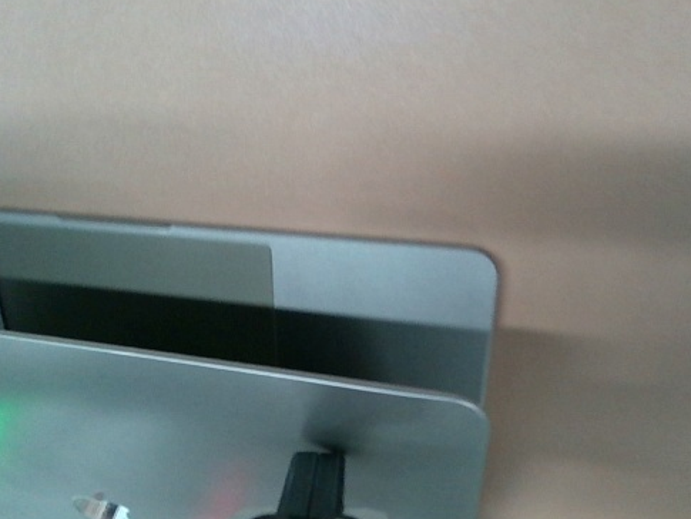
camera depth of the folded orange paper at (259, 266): Not in the image.
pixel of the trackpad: (126, 260)
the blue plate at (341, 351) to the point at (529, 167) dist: Can't see any blue plate.
